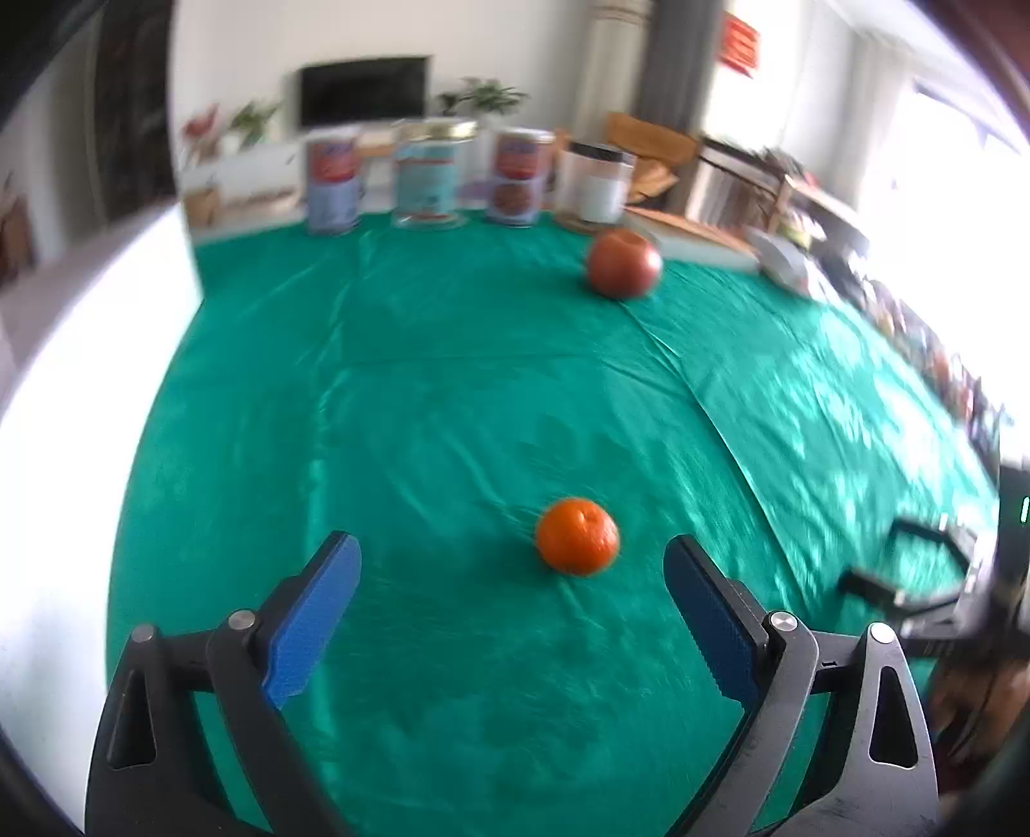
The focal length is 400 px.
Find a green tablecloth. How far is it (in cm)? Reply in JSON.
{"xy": [451, 387], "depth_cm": 23.2}
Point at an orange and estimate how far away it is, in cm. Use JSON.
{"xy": [578, 536], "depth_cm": 14.9}
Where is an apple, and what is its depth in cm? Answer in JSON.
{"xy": [623, 264], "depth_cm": 30.2}
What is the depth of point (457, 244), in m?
0.378
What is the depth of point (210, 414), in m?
0.192
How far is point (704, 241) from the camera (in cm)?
44.8
